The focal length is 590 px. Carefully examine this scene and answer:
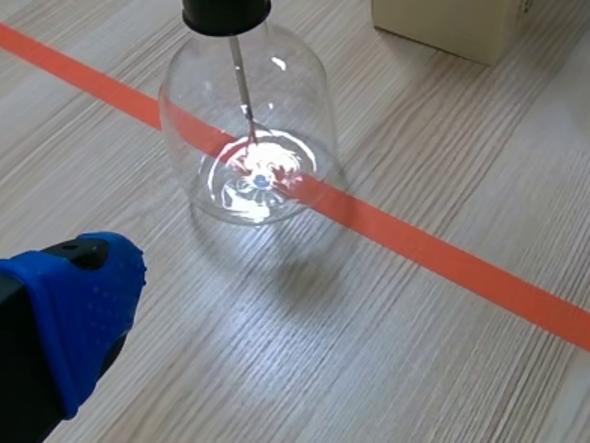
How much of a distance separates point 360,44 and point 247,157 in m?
0.172

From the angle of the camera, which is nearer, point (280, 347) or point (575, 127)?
point (280, 347)

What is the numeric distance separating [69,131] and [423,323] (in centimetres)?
26.7

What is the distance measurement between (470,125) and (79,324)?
319 millimetres

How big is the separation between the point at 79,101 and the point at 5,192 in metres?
0.083

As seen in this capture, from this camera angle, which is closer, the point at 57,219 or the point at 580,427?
the point at 580,427

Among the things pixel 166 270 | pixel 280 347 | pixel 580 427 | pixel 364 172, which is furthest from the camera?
pixel 364 172

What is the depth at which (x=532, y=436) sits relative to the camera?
257mm

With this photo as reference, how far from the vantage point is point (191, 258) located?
335 millimetres

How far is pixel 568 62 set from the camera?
0.391 m

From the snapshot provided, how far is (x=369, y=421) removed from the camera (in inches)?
10.65

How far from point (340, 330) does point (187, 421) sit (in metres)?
0.086

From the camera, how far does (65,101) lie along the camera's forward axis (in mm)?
425

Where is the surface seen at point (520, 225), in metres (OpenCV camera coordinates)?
(0.125, 0.002, 0.322)

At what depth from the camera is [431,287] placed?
1.004 ft

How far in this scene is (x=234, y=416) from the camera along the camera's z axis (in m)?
0.280

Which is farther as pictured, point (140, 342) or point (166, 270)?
point (166, 270)

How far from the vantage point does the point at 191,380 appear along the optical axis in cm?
29.3

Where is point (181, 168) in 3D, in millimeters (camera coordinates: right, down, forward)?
(-60, -29, 322)

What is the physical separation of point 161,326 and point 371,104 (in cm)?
19.3

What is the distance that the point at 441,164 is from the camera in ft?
1.159

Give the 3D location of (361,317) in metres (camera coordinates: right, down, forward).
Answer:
(0.034, 0.049, 0.301)

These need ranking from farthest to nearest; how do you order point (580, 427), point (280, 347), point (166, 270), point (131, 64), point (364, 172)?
point (131, 64), point (364, 172), point (166, 270), point (280, 347), point (580, 427)
